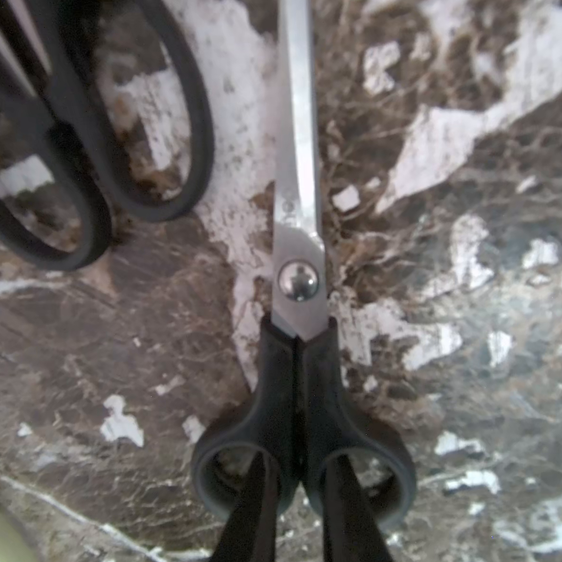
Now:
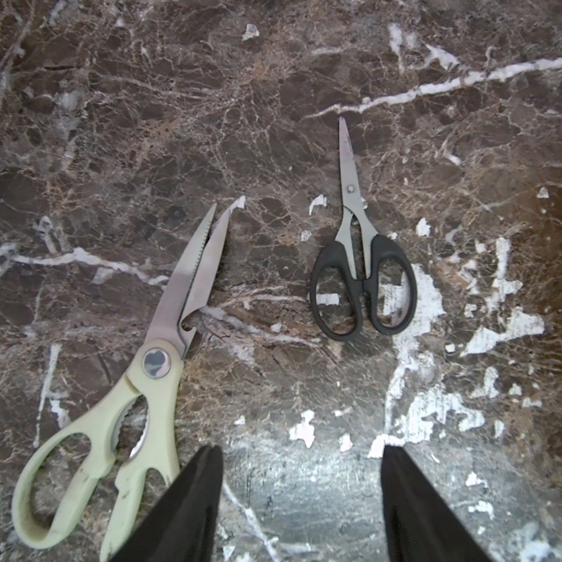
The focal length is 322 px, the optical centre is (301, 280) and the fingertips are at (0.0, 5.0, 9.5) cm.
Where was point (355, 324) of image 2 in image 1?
[109, 214]
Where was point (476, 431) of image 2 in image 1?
[445, 363]
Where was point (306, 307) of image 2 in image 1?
out of view
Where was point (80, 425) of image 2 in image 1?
out of view
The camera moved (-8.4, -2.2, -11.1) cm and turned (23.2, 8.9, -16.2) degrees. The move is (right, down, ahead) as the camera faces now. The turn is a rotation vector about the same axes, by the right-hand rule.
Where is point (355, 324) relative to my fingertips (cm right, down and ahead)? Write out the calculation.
Match in image 1: (109, 214)
Lens distortion: small
With the camera's turn undone = (109, 214) rotated by (-23.2, -8.9, 16.2) degrees = (53, 282)
Disparity in x = 53 - 355 = -302 px
Pixels from centre = 53 - 301 = -248 px
Depth = (focal length * move right - pixels from centre * move ahead) / disparity = (322 * (-8.4) - (-248) * (-11.1)) / (-302) = (-2704.8 - 2752.8) / (-302) = -5457.6 / (-302) = 18.1 cm
Right of the camera ~ 3.0 cm
Down from the camera ~ 2.3 cm
From the fingertips = (right, down, depth) - fingertips = (3.0, 2.3, 18.1) - (0.0, 5.0, 9.5) = (3.0, -2.7, 8.6) cm
Between the fingers? no
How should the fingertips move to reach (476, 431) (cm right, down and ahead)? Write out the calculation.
Match in image 1: (445, 363)
Lens distortion: small
With the camera's turn undone = (445, 363) rotated by (-23.2, -8.9, 16.2) degrees = (361, 557)
Disparity in y = 557 - 431 = 126 px
Pixels from centre = 557 - 280 = 277 px
Depth = (focal length * move down - pixels from centre * move ahead) / disparity = (322 * (-2.2) - 277 * (-11.1)) / 126 = (-708.4 - (-3074.7)) / 126 = 2366.3 / 126 = 18.8 cm
Right of the camera ~ 10.3 cm
Down from the camera ~ 8.2 cm
From the fingertips = (right, down, depth) - fingertips = (10.3, 8.2, 18.8) - (0.0, 5.0, 9.5) = (10.3, 3.2, 9.3) cm
Between the fingers? no
